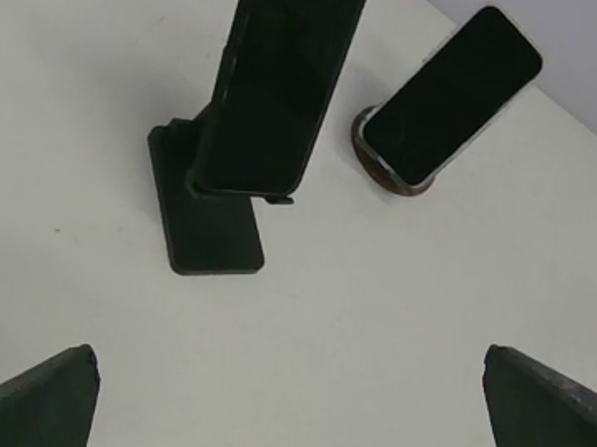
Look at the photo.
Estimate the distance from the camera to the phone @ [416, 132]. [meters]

Around 0.536 m.

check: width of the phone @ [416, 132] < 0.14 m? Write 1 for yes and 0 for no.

1

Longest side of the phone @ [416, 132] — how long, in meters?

Around 0.148 m.

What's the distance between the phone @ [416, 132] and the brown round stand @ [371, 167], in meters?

Around 0.053 m.

